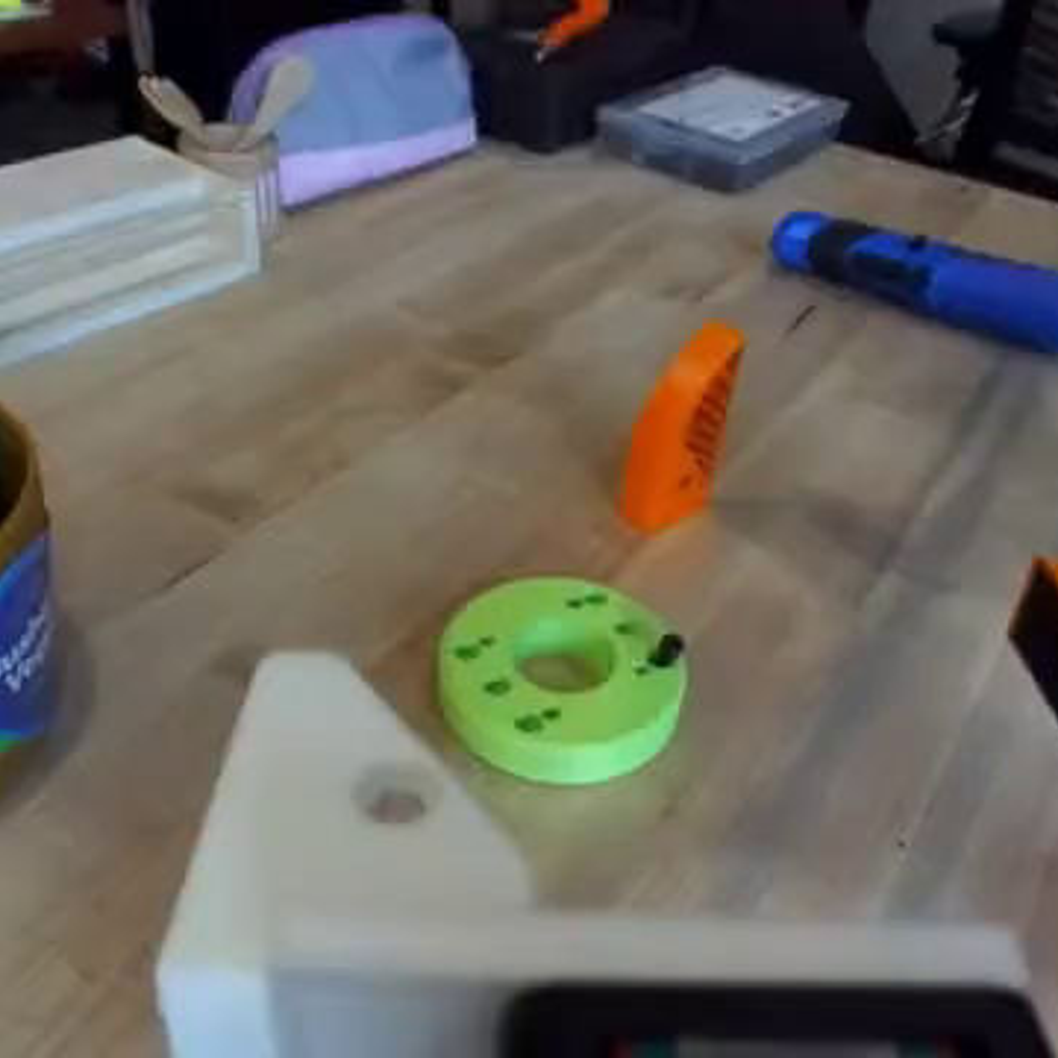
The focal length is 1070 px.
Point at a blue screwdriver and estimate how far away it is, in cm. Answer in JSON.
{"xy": [1003, 298], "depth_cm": 63.1}
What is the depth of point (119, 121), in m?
2.862
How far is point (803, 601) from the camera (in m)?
0.444
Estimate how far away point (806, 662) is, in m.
0.415
